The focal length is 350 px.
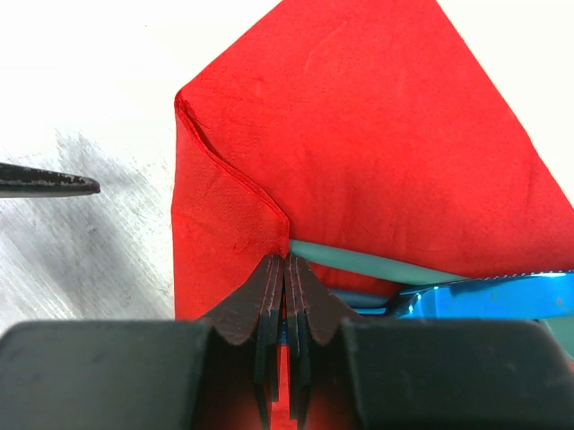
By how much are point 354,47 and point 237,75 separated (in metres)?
0.05

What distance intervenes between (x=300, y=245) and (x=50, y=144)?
0.418 feet

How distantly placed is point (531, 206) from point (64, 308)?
222 mm

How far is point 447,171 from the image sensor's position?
13.9 centimetres

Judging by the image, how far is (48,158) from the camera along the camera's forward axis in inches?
6.58

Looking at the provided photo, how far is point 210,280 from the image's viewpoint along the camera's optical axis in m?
0.16

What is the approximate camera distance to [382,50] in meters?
0.14

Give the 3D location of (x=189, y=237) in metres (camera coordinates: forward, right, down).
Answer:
(0.159, -0.043, 0.011)

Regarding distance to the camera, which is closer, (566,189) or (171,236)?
(566,189)

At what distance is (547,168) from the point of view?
13.2 centimetres

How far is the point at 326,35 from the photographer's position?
0.449 feet

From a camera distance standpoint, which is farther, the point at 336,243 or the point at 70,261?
the point at 70,261

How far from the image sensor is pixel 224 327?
0.241 ft

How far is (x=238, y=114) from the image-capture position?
148 millimetres

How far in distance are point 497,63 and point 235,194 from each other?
0.372 ft

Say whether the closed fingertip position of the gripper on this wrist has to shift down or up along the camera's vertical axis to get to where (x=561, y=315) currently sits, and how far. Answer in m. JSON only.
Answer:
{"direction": "down", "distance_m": 0.021}

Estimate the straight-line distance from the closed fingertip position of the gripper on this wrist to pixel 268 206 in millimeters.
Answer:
22

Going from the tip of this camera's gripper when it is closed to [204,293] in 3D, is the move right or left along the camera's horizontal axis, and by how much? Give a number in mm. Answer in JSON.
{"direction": "left", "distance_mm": 34}

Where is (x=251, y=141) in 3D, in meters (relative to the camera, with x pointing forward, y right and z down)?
(0.149, -0.014, -0.030)

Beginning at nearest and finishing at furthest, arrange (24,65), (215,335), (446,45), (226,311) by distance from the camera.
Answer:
(215,335)
(226,311)
(446,45)
(24,65)

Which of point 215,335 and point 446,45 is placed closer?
point 215,335

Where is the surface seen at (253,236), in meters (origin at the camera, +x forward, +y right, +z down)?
(0.154, -0.014, 0.010)

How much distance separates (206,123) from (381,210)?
83 millimetres

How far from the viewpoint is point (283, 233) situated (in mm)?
150

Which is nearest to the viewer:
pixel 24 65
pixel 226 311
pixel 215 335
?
pixel 215 335

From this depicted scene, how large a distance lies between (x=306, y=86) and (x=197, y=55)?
0.157ft

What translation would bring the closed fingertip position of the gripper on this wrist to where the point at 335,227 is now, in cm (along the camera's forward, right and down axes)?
(0.1, 2.4, -1.3)
